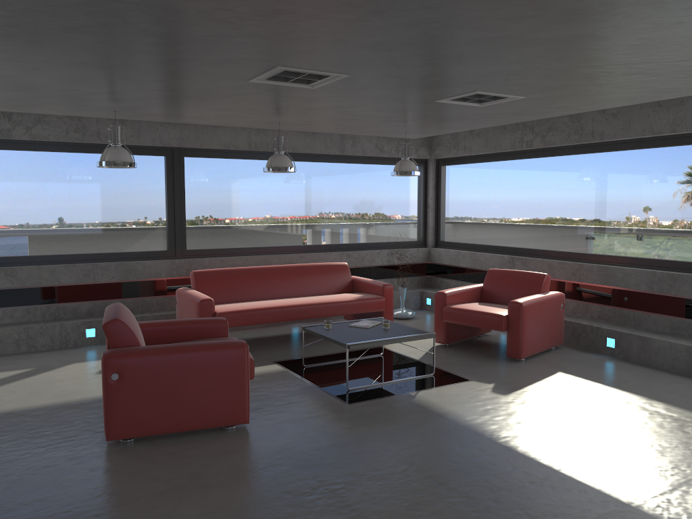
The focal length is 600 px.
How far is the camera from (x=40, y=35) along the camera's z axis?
10.9ft

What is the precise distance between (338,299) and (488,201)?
3135 millimetres

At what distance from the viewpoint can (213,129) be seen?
8.14m

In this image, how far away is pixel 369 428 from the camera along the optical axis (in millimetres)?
4576

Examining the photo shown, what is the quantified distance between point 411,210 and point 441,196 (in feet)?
1.83

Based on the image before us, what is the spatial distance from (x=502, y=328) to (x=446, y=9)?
4278 mm

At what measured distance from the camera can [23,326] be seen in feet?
22.8

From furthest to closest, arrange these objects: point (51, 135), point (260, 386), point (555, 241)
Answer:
1. point (555, 241)
2. point (51, 135)
3. point (260, 386)

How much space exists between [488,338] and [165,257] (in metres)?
4.38

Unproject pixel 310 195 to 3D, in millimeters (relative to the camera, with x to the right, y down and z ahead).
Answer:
(-540, -972, 9120)

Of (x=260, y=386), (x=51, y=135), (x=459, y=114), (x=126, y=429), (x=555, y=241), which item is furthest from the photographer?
(x=555, y=241)

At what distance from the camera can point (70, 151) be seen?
7.37 meters

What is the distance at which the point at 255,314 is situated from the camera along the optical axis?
6838mm

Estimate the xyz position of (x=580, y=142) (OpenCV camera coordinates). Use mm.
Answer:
(2914, -1447, 7437)

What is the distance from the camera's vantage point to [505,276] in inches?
293

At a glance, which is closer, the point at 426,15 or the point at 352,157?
the point at 426,15

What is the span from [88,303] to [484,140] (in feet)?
19.5

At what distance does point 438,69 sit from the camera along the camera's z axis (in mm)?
4163

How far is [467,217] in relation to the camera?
31.4ft

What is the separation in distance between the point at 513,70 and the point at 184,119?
382 cm

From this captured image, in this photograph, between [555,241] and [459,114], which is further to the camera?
[555,241]

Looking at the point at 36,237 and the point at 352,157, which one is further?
the point at 352,157

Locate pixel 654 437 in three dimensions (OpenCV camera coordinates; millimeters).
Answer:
(2266, 1308, 4402)
